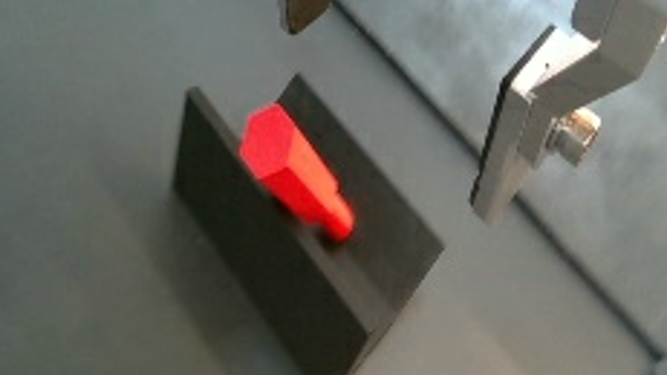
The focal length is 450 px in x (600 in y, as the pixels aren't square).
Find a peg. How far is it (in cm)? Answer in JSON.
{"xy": [295, 171], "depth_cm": 17.0}
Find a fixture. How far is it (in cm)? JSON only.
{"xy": [290, 272], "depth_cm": 19.8}
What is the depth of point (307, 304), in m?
0.197
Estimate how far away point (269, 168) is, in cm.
16.4
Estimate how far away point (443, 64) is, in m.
0.405
